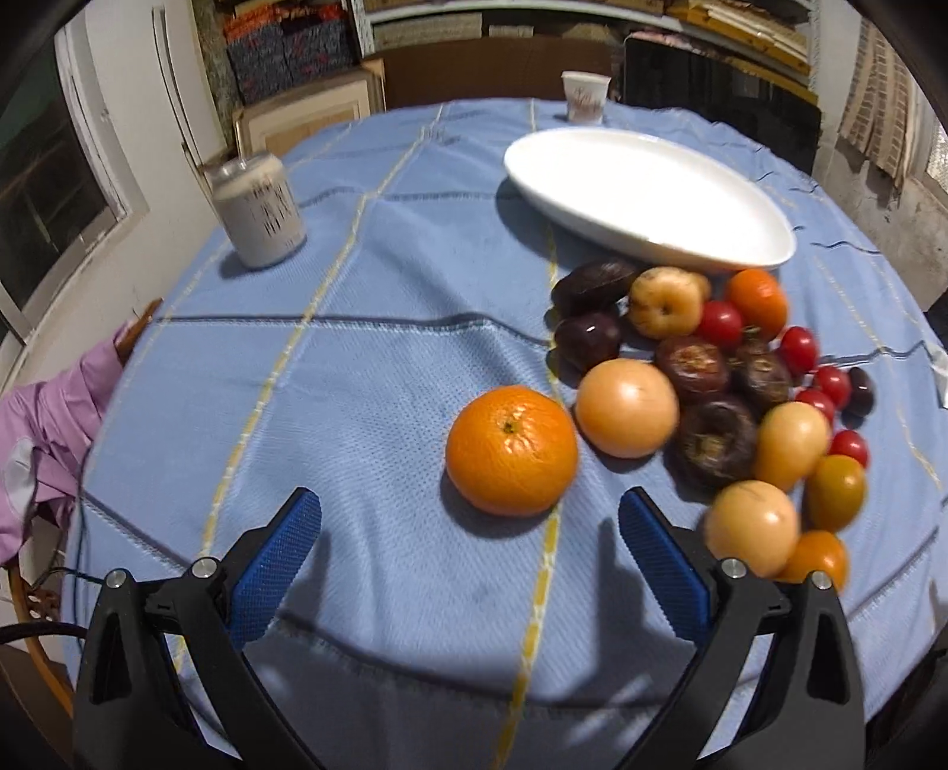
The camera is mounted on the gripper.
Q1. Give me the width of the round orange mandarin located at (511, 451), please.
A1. 4.6 centimetres.

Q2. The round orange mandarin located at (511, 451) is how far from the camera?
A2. 11.2 centimetres.

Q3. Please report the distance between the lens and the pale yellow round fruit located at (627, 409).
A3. 12.9 centimetres.

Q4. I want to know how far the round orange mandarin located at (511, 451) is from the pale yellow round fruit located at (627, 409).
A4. 5.1 centimetres.

